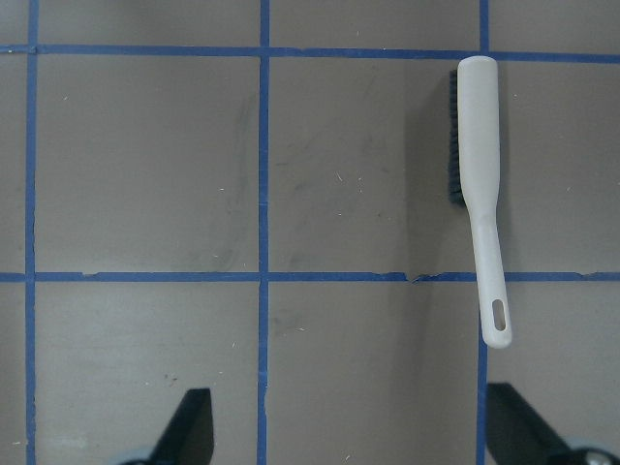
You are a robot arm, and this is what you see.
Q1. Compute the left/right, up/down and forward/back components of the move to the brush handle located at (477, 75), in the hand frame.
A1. right by 14.2 cm, up by 18.0 cm and forward by 28.6 cm

